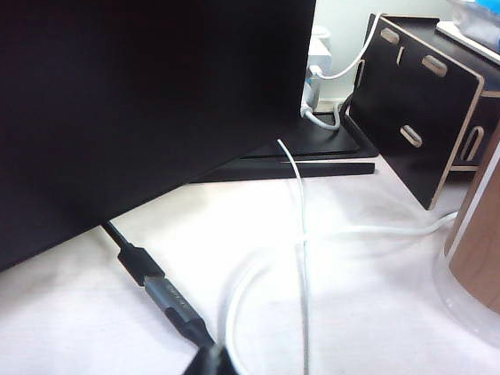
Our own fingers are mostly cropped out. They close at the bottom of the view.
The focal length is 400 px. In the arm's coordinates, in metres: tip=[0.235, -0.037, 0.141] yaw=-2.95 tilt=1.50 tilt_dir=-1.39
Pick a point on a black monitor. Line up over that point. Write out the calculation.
Black monitor: at (123, 90)
Where the gripper would land: below the image
Error right in the image ~ -0.061 m
Error up in the image ~ 0.150 m
Image right, in the arm's axes = (cos(yaw), sin(yaw)) = (cos(-2.95), sin(-2.95)) = (-0.982, -0.190)
Image up, in the arm's axes = (-sin(yaw), cos(yaw)) = (0.190, -0.982)
Move = error right * image right + error up * image up = -0.061 * (-0.982, -0.190) + 0.150 * (0.190, -0.982) = (0.088, -0.136) m
Goal = tip + move = (0.235, -0.037) + (0.088, -0.136) = (0.323, -0.173) m
Length of the move = sqrt(0.088**2 + (-0.136)**2) = 0.162 m
Lined up before the move (within 0.02 m)? 0.162 >= 0.02, so no
